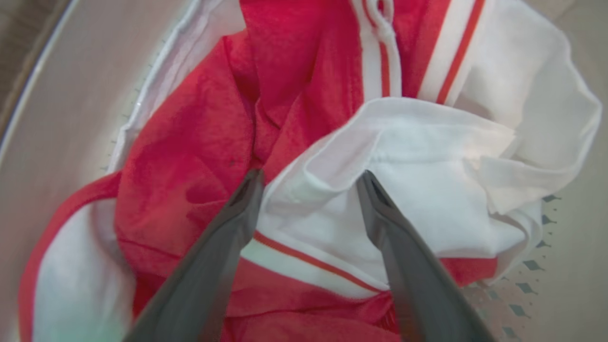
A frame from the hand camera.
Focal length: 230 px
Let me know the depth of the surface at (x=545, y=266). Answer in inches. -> The camera is 4.5 in from the surface at (x=545, y=266).
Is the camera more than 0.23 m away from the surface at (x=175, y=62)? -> No.
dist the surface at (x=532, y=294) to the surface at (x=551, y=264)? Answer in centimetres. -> Looks like 1.9 cm.
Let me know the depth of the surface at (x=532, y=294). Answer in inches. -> Approximately 4.6 in.
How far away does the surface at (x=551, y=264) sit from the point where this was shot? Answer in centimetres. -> I'd say 11.3 cm.
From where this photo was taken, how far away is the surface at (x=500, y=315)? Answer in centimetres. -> That's 12.7 cm.
